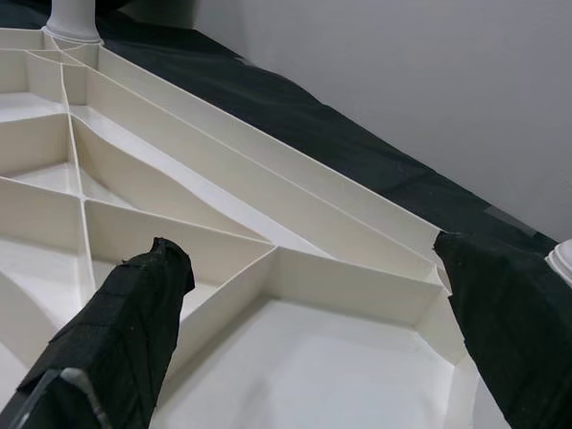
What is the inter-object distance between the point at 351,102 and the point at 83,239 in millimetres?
572

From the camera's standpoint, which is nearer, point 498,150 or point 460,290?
point 460,290

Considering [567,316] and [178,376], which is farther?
[178,376]

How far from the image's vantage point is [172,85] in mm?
369

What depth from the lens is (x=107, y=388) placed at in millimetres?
60

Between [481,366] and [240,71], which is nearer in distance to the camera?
[481,366]

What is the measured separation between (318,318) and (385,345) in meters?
0.042

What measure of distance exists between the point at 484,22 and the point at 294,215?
0.435 meters

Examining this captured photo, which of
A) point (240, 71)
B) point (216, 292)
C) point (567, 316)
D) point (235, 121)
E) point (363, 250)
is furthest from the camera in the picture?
point (240, 71)

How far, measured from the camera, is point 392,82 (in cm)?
62.5

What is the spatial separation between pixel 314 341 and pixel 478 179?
1.502ft

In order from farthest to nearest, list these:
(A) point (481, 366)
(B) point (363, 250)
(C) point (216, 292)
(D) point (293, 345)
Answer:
(B) point (363, 250)
(D) point (293, 345)
(C) point (216, 292)
(A) point (481, 366)

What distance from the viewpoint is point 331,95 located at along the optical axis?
70.2 centimetres

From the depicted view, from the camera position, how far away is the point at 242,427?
0.525ft

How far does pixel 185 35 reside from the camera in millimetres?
825

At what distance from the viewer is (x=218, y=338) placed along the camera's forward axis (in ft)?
0.632

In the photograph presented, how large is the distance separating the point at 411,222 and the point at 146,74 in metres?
0.284

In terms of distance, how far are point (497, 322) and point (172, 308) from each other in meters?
0.069

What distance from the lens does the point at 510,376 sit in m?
0.075

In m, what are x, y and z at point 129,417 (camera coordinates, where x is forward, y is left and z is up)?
(0.068, 0.027, -0.035)

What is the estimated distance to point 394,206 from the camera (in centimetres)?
28.9

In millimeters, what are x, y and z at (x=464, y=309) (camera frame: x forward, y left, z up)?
(91, -41, -22)

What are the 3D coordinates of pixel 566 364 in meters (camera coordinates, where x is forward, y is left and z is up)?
(0.061, -0.043, -0.023)
